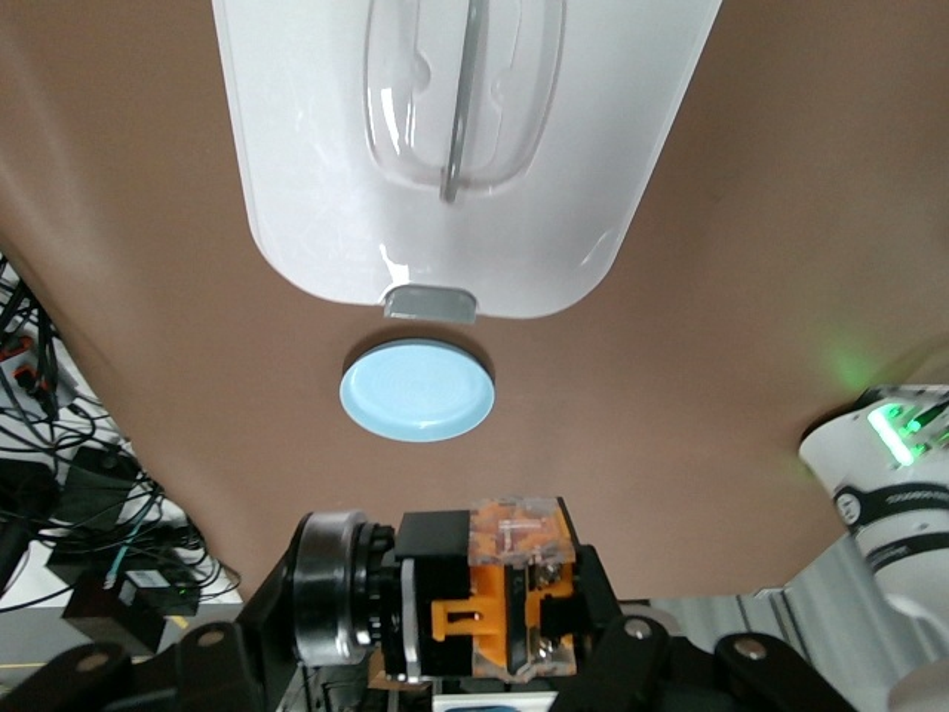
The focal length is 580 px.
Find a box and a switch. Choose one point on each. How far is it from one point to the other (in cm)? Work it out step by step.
Box: at (328, 178), depth ≈ 33.6 cm
Switch: at (496, 595), depth ≈ 12.0 cm
Gap in the image plane ≈ 18.0 cm
Depth gap = 33.6 - 12.0 = 21.6 cm
Total distance = √(gap in the image plane² + depth gap²) = √(18.0² + 21.6²) = 28.1 cm
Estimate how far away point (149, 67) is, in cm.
43.1
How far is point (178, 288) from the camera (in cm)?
59.4
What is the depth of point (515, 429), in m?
0.81
